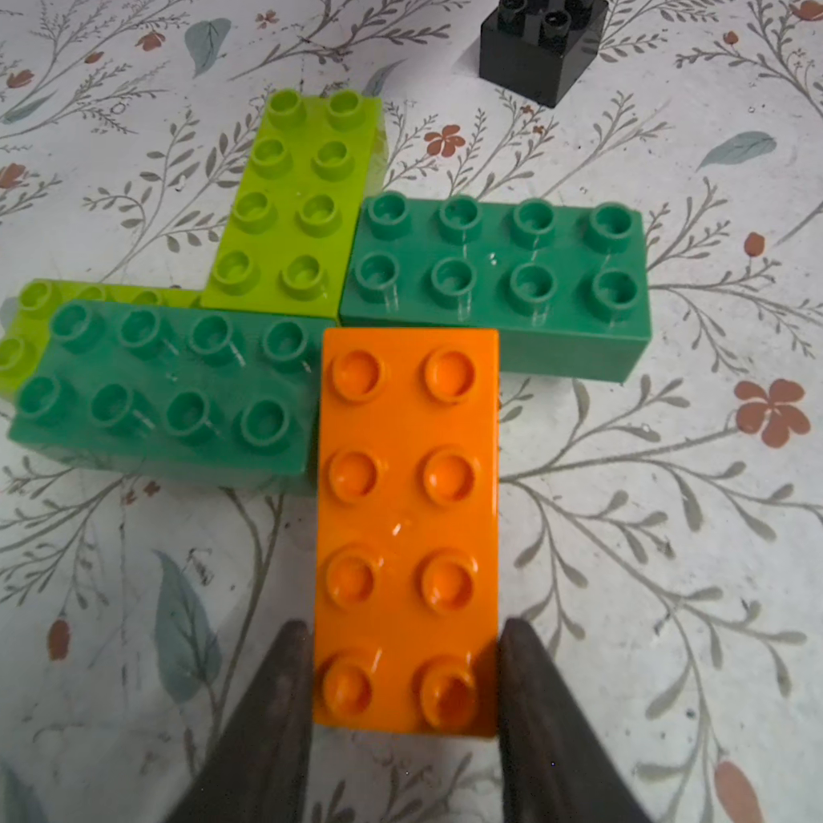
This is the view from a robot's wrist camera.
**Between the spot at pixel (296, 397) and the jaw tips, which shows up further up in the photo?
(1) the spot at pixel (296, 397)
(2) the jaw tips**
1

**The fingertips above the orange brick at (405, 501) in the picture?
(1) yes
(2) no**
2

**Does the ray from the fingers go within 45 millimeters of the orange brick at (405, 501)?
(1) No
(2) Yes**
2

